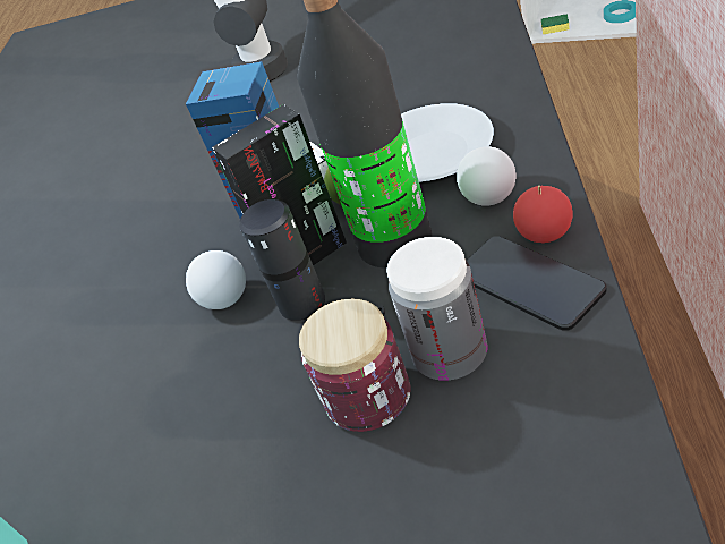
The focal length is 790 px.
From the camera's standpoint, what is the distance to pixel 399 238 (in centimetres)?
85.4

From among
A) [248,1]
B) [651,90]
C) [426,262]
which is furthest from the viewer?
[651,90]

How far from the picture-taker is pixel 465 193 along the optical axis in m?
0.893

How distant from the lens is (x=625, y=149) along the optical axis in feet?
7.424

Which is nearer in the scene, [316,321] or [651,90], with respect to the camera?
[316,321]

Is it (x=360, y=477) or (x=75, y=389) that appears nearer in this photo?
(x=360, y=477)

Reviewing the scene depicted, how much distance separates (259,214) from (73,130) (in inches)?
26.64

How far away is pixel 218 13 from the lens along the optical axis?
1.189 metres

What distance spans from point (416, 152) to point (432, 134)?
1.58 inches

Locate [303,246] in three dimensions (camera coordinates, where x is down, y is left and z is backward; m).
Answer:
(-0.026, 0.061, -0.813)

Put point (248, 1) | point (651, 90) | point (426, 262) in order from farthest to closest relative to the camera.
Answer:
1. point (651, 90)
2. point (248, 1)
3. point (426, 262)

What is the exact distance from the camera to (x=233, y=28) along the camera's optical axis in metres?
1.203

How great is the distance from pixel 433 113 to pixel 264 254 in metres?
0.377

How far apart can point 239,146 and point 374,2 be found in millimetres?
686

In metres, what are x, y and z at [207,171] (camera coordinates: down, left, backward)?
(-0.142, 0.219, -1.121)

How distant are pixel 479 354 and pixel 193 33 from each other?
998 millimetres

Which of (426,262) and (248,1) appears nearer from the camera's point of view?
(426,262)

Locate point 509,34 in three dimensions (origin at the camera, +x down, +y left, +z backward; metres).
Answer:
(-0.354, -0.219, -1.178)

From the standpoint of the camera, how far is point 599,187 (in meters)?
2.175

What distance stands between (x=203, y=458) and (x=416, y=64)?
2.270 feet

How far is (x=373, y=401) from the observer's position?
2.296 ft

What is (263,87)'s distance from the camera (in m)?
0.866

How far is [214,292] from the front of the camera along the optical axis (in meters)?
0.862
